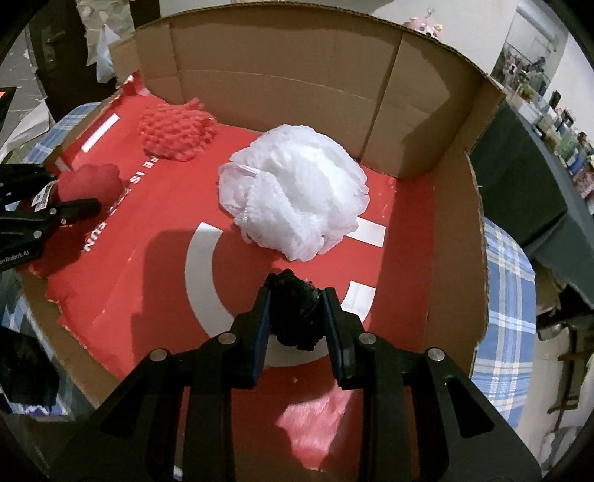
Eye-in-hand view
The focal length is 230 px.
Measured from the camera, the spot at pixel (203, 351) is 68 millimetres away.
The camera sees the spot at pixel (348, 98) at a depth of 161 millimetres.
The z-distance from the camera to the box at (457, 241) is 113 millimetres.
Of the spot at pixel (358, 332) and the spot at pixel (112, 302), the one with the larger depth is the spot at pixel (112, 302).
From the viewpoint, the spot at pixel (309, 125) is farther than the spot at pixel (424, 346) by approximately 93 millimetres.
Measured from the camera, the spot at pixel (242, 296) is 143 millimetres away.
